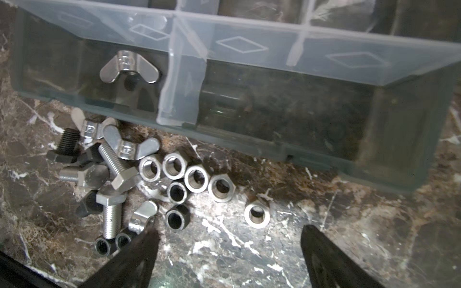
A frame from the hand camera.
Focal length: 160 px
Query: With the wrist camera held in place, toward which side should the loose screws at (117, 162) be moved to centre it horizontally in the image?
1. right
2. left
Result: 1.
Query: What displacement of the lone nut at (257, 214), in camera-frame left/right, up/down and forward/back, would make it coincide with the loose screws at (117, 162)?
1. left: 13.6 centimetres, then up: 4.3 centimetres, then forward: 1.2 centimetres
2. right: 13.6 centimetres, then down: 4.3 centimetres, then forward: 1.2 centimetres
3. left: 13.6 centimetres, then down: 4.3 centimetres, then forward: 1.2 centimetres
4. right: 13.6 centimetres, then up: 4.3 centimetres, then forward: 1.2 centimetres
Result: 1.
